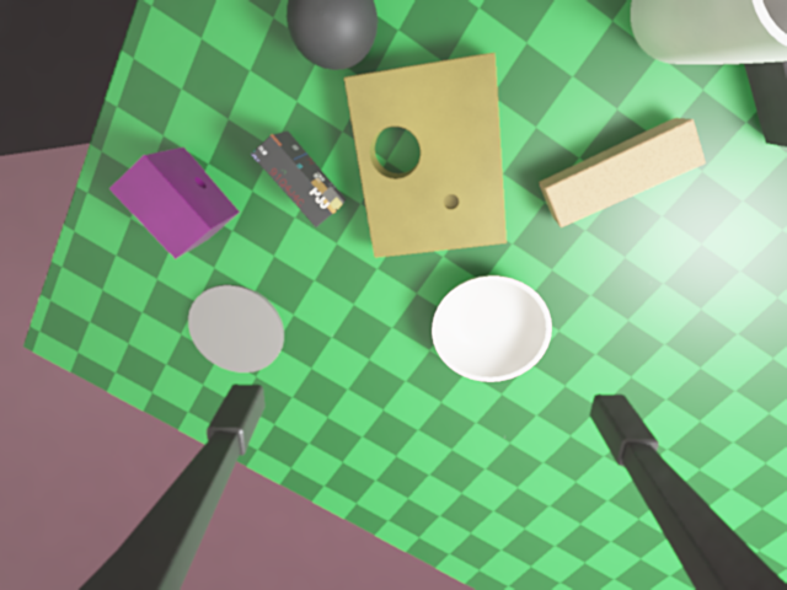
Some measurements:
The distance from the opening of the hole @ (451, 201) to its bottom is 0.006 m.
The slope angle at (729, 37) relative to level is 89 degrees.
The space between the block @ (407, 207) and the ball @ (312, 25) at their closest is 0.005 m.
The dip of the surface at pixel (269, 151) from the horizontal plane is 0 degrees.
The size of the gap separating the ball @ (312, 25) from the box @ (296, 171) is 0.052 m.
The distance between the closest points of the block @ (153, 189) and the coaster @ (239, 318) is 0.041 m.
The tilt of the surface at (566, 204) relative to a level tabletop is 0 degrees.
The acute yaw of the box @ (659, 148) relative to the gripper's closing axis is 29 degrees.
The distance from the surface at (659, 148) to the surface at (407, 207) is 0.170 m.
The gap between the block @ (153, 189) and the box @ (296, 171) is 0.054 m.
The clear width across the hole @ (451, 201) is 0.011 m.
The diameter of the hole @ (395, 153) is 0.036 m.
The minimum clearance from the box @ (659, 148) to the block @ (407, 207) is 0.028 m.
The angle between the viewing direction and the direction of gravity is 23 degrees.
